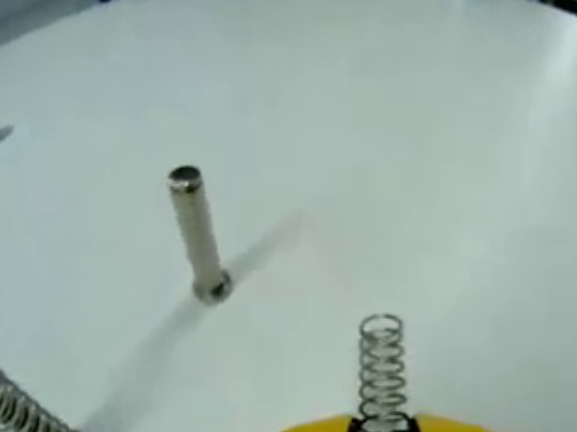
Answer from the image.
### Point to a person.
not in the image

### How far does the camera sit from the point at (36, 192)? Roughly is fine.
~22 cm

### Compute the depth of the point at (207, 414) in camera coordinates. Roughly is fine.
~12 cm

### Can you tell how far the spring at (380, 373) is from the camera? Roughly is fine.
~13 cm

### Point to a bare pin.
(196, 233)

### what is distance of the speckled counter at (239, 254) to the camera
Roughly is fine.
no speckled counter in this image

